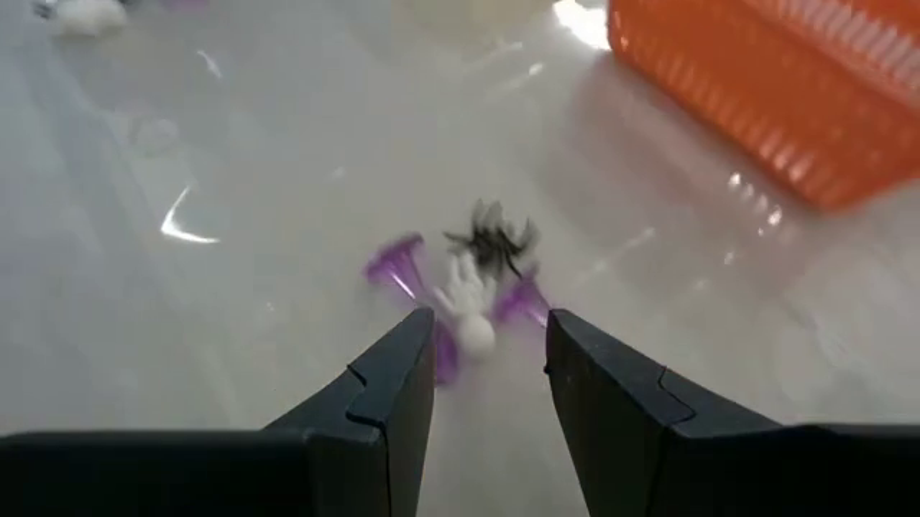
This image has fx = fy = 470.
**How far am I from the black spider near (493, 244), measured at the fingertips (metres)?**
Roughly 0.065 metres.

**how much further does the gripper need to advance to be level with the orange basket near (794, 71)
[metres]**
Roughly 0.075 metres.

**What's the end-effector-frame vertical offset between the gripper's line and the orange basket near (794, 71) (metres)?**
0.060 metres up.

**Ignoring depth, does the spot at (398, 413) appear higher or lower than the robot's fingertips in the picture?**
Lower.

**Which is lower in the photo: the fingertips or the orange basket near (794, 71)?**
The fingertips.

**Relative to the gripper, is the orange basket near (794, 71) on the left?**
Nope.

